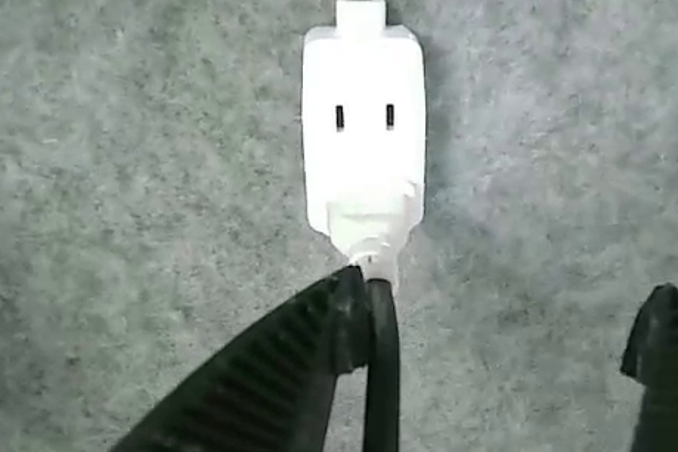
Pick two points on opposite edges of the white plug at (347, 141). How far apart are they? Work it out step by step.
Actual span ≈ 2.8 cm
Edge pixels: (303, 141), (424, 141)
Span in the image = 424 - 303 = 121 px
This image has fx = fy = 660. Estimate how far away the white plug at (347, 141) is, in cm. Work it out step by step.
Depth = focal length × actual span / span in the image = 660 × 2.8 / 121 = 15.3 cm
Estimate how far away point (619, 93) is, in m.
0.182
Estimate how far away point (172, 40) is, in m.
0.168
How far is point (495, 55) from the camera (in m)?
0.176
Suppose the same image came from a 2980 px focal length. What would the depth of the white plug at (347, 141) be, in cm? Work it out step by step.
Depth = focal length × actual span / span in the image = 2980 × 2.8 / 121 = 69.0 cm
